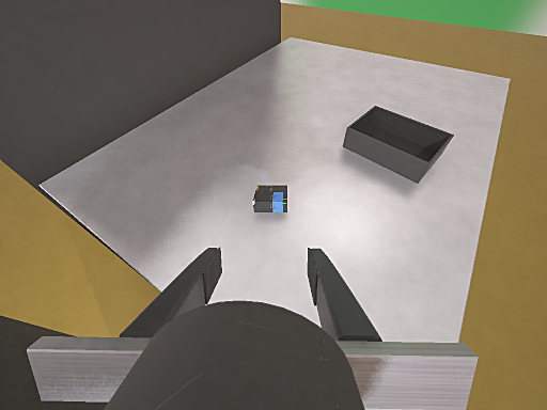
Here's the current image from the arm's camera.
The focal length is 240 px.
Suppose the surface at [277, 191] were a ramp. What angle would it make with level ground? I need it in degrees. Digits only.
24

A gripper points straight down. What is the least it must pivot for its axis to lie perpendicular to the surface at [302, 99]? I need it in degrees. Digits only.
0

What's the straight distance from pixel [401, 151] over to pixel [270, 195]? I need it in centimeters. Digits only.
27

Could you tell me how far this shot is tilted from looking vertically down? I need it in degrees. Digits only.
38

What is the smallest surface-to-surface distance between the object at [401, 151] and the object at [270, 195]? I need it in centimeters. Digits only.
18

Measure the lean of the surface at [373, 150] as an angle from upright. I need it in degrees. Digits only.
0

